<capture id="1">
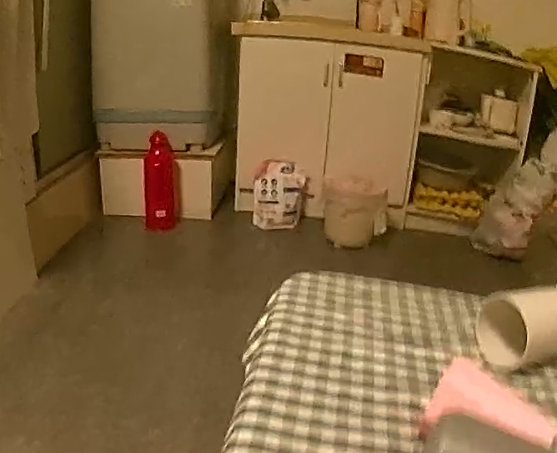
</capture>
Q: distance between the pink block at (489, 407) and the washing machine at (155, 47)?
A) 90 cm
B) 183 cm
B
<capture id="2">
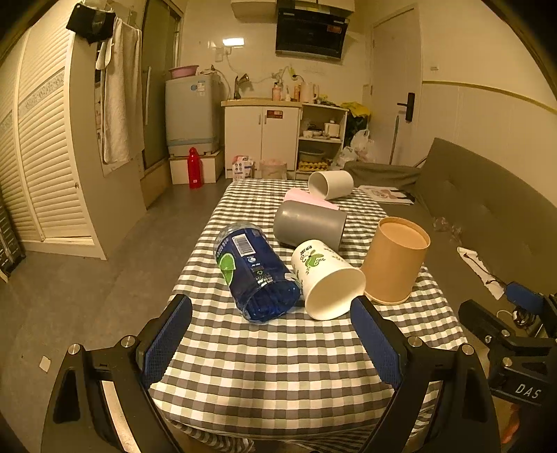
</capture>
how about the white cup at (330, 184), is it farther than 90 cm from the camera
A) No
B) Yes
A
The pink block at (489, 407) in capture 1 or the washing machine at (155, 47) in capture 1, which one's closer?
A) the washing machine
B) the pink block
B
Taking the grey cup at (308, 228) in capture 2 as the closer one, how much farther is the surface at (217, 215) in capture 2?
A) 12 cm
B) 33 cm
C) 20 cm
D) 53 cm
A
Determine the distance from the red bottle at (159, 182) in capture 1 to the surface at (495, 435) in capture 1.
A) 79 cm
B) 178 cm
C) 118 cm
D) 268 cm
B
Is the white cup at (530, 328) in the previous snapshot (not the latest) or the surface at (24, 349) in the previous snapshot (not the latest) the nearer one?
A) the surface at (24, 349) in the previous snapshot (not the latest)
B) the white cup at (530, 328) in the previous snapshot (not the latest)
B
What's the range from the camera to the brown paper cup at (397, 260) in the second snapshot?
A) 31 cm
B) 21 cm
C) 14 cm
B
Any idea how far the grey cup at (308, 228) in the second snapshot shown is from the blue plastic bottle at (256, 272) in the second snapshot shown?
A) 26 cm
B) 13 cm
B
